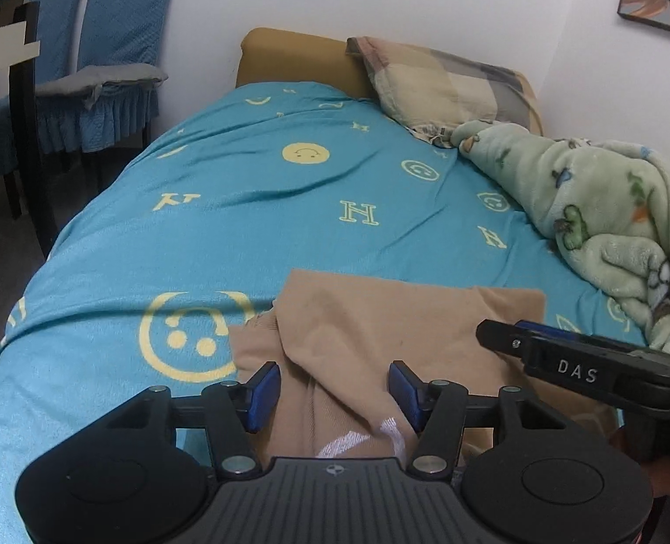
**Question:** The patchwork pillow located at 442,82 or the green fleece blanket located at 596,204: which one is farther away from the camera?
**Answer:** the patchwork pillow

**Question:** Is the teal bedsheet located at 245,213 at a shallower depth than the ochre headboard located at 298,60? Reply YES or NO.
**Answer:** YES

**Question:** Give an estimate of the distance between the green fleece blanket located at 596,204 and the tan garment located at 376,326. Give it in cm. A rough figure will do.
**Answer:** about 48 cm

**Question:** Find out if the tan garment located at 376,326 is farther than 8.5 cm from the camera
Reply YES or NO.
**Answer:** YES

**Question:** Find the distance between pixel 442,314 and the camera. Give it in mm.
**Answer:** about 187 mm

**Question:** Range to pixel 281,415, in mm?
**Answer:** about 143 mm

